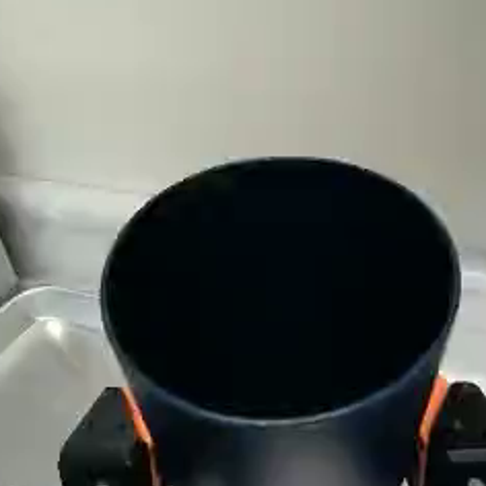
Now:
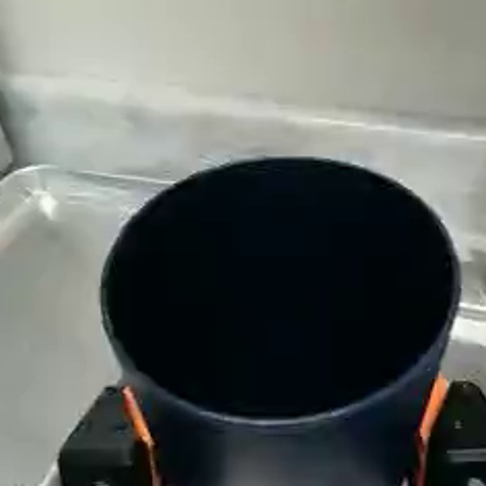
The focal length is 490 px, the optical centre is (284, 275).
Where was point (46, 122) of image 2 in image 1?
[55, 239]
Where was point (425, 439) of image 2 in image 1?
on the gripper
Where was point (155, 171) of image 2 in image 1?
hidden
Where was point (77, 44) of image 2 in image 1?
[93, 154]
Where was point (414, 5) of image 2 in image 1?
out of view
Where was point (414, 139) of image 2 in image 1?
out of view
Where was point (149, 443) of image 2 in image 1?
on the gripper
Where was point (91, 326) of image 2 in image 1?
out of view
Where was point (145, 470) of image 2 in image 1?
on the gripper
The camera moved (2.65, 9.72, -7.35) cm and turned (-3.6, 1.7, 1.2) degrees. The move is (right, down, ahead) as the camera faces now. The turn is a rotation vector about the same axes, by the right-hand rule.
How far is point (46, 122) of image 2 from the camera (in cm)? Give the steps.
Same point in image 1: (55, 239)
Lens distortion: small
With the camera's turn undone = (55, 239) rotated by (3.6, -1.7, -1.2) degrees = (34, 212)
Disparity in y = 212 − 122 = 90 px
Pixels from centre = 212 − 275 = -63 px
Depth = (focal length × move down − pixels from centre × move ahead) ÷ disparity = (490 × 9.72 − (-63) × (-7.35)) ÷ 90 = (4762.8 − 463.05) ÷ 90 = 4299.75 ÷ 90 = 47.8 cm
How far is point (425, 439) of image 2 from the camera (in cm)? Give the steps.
Same point in image 1: it moves with the camera, so can't triangulate
Depth ≈ 13.5 cm
